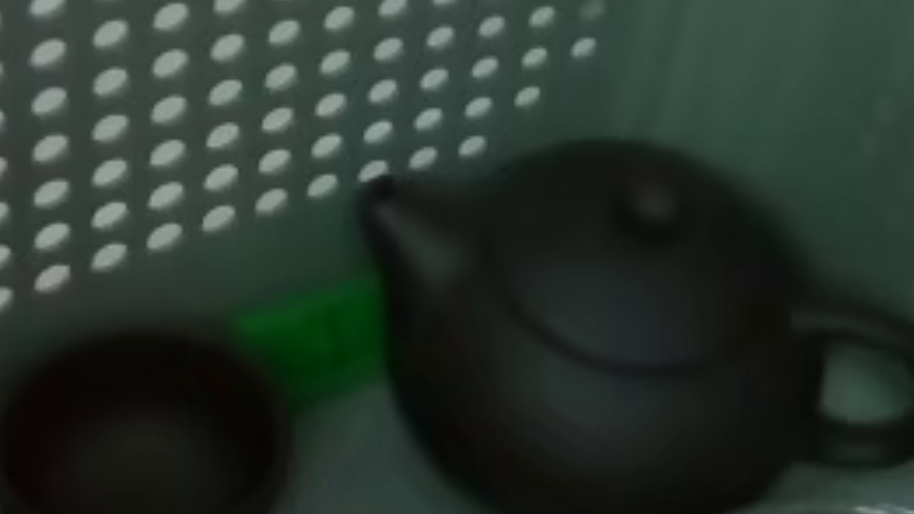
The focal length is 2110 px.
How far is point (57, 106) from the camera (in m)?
0.330
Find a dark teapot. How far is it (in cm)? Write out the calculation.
Pixel: (607, 330)
Edges: (392, 383), (839, 299)
Span in the image = √((839 - 392)² + (383 - 299)²) = 455 px
True span ≈ 8.2 cm
Depth = focal length · true span / span in the image = 2110 · 8.2 / 455 = 38.0 cm
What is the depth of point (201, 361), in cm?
37.0
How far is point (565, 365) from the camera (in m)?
0.355
